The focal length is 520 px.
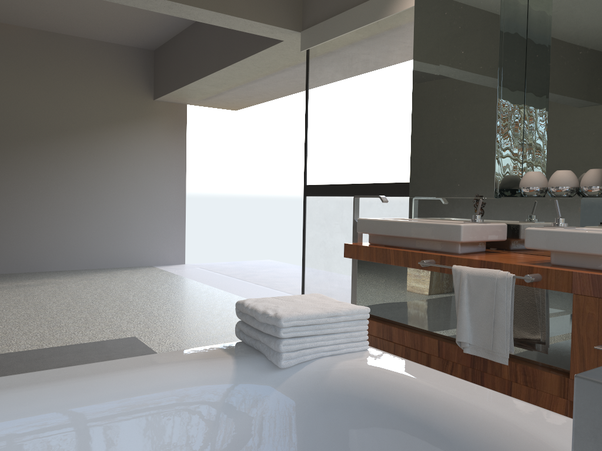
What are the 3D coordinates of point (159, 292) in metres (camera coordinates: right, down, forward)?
(-1.44, 0.73, 5.28)

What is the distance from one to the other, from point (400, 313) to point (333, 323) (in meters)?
1.31

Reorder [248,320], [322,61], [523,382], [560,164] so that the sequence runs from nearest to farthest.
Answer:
[248,320] → [523,382] → [560,164] → [322,61]

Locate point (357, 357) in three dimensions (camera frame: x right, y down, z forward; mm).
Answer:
(159, 390, 1474)

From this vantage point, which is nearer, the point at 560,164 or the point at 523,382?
the point at 523,382

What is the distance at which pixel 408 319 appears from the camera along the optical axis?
8.77 ft

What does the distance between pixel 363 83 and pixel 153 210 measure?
3353mm

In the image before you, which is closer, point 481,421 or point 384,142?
point 481,421

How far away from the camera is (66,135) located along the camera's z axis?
664cm

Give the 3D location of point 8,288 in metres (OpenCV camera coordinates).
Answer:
(-2.99, 0.69, 5.34)

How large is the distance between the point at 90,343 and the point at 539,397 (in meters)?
2.66

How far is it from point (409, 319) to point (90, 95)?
5.69 meters

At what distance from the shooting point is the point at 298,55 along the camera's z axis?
4.88m

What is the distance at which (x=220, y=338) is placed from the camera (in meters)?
3.55

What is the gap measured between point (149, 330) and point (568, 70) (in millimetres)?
3078

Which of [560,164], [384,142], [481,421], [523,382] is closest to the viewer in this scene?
[481,421]

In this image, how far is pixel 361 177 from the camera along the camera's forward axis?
622 centimetres

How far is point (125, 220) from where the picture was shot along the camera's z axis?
7101 millimetres

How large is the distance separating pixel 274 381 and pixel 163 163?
6358 mm

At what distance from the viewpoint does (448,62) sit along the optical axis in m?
2.95

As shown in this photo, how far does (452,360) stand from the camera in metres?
2.38

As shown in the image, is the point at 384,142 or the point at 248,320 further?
the point at 384,142

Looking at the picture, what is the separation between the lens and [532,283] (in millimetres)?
2053
